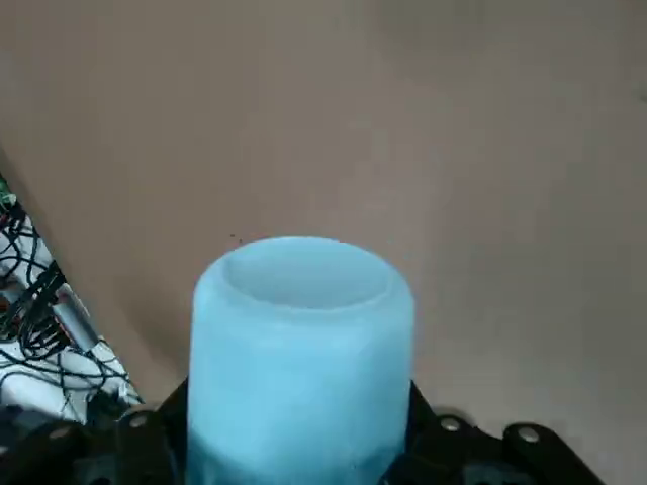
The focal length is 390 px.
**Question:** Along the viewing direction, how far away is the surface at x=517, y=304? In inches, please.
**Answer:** Around 16.4 in

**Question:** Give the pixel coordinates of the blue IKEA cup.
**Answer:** x=301, y=343

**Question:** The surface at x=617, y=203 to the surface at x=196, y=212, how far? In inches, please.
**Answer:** Around 16.4 in

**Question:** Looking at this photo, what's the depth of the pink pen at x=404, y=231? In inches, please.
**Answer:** Not in view

